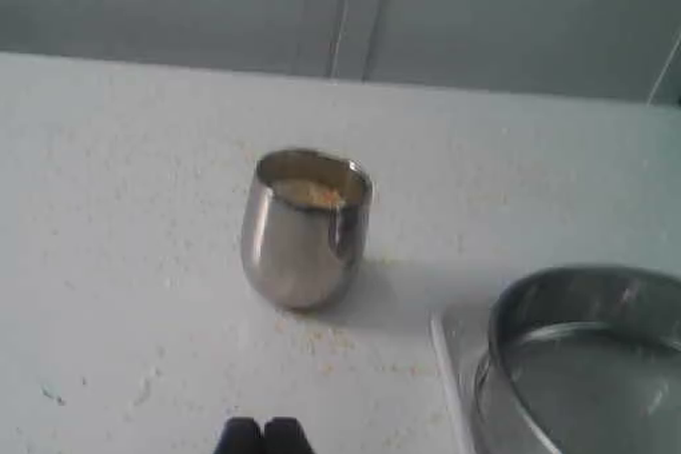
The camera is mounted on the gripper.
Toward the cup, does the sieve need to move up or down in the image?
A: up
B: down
A: up
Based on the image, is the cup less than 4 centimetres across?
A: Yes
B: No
B: No
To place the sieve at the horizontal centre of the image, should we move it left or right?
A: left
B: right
A: left
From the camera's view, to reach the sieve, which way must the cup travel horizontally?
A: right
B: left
A: right
